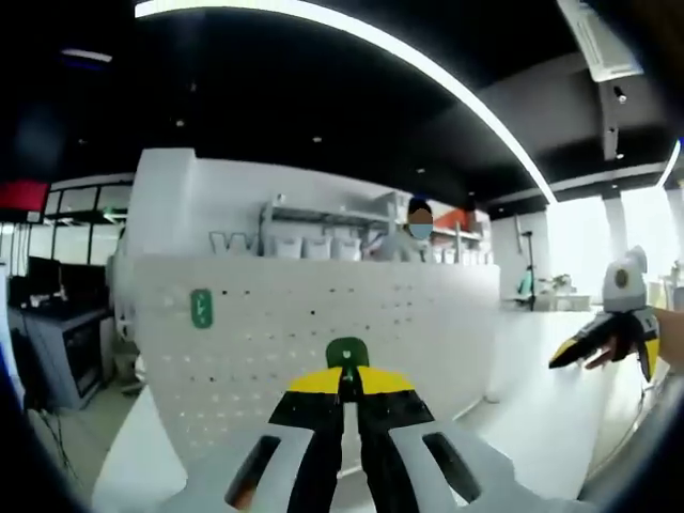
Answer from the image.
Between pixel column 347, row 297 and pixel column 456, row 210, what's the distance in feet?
15.2 ft.

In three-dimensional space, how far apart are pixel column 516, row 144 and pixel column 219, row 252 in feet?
12.3 ft.

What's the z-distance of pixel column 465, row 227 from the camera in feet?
14.0 ft.

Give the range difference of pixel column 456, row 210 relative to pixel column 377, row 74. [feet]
8.9 ft.

